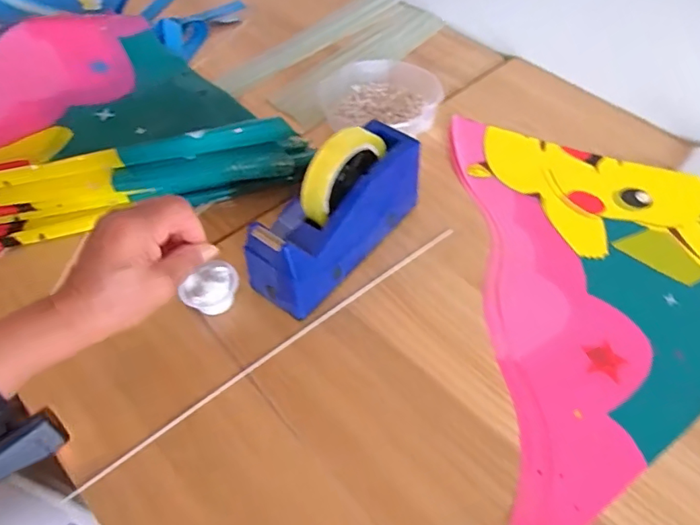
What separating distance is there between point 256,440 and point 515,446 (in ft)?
0.721

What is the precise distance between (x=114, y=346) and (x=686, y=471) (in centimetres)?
50.5

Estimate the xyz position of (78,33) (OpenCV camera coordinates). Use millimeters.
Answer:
(-381, -323, 752)

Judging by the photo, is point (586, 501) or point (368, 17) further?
point (368, 17)

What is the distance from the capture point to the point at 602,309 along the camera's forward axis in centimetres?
49.6

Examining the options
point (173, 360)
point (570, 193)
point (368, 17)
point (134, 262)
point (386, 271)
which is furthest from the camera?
point (368, 17)

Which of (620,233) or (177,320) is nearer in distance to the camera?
(177,320)

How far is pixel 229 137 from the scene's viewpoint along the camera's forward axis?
56.3 cm

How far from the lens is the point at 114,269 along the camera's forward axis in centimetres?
34.7

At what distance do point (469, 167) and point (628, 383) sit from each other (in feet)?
1.019

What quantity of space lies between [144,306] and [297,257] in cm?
12.9

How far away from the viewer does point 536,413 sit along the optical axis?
43.4 centimetres

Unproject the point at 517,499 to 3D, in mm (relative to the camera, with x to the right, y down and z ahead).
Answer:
(133, 188, 393)

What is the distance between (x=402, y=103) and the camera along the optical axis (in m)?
0.685

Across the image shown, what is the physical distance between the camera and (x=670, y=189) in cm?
59.3

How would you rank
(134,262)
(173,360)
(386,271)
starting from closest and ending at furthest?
(134,262), (173,360), (386,271)

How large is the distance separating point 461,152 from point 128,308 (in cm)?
44.0

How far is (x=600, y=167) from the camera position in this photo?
2.046ft

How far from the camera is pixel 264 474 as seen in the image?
42.8 cm

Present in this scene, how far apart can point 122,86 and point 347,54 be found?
0.327m

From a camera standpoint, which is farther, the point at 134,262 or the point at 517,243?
the point at 517,243

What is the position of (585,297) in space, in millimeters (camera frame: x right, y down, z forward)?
(242, 36, 504)

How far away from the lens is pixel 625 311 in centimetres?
49.5
